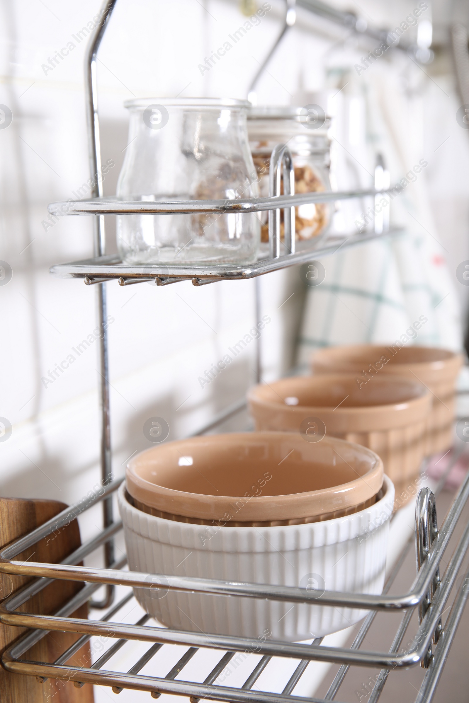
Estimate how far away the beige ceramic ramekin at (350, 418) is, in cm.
68.1
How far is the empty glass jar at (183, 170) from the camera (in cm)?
59.3
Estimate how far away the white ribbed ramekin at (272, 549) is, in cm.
55.1
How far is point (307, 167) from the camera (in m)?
0.672
